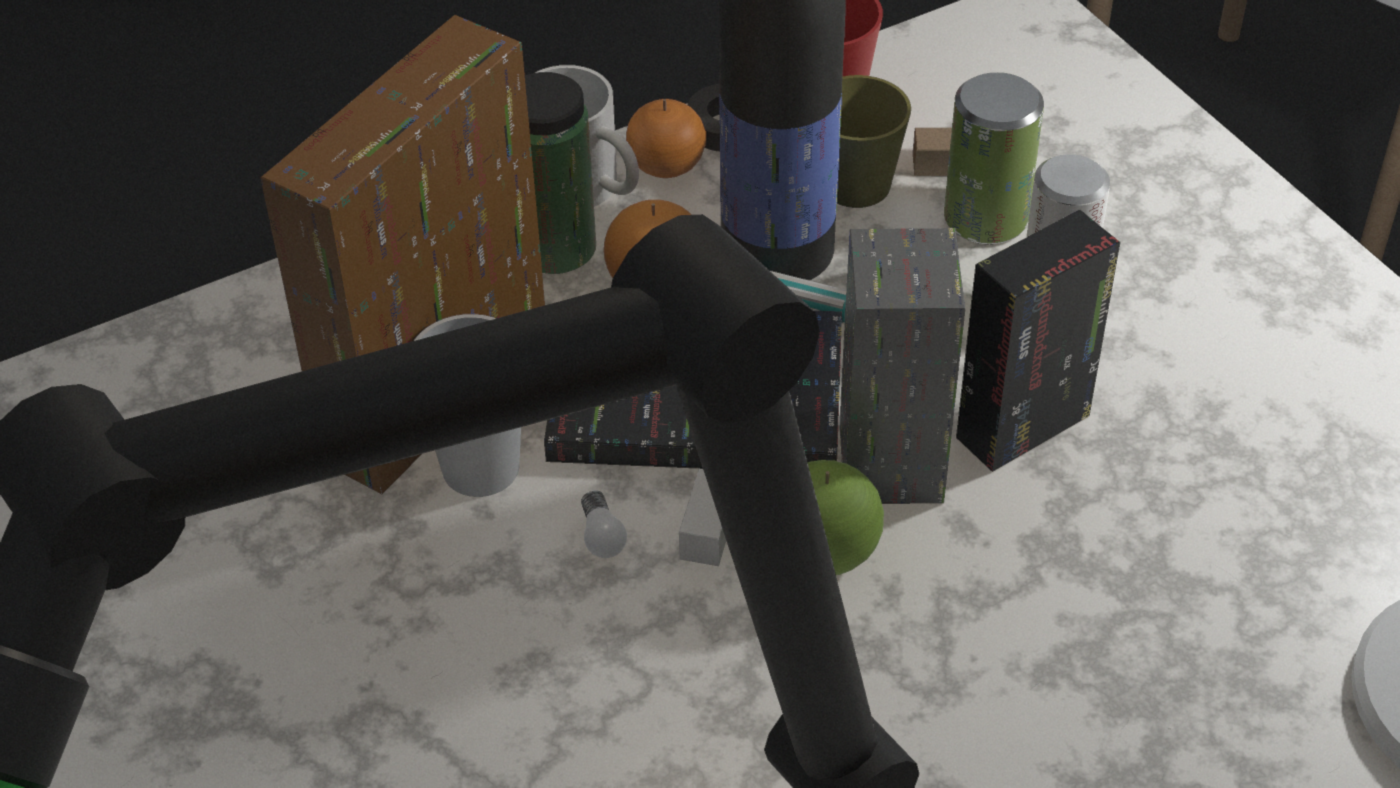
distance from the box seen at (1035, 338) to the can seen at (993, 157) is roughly 0.2 m
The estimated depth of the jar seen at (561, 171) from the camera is 1.6 m.
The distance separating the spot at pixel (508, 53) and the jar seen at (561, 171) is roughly 0.2 m.
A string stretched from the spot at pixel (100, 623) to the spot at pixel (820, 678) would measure 0.6 m.
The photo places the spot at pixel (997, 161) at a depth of 1.6 m.
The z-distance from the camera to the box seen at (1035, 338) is 1.4 m.
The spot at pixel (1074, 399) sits 1.5 m from the camera.
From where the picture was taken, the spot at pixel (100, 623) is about 1.4 m away.
